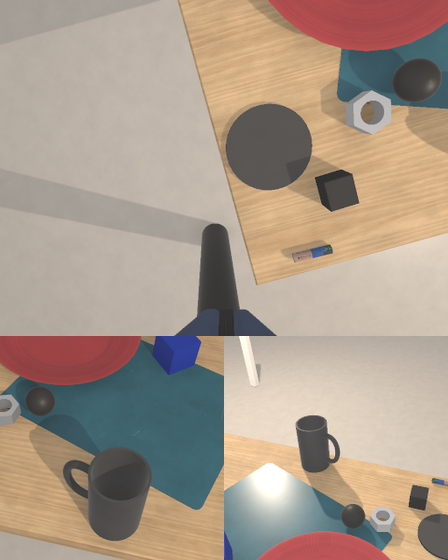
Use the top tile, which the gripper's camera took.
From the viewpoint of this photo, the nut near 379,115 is 34.1 centimeters away.
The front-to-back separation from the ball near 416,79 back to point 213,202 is 79.2 centimeters.
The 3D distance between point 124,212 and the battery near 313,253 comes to 84.7 centimeters.
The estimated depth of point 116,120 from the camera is 104.4 centimeters.
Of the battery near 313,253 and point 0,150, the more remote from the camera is point 0,150.
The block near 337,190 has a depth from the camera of 33.4 centimeters.
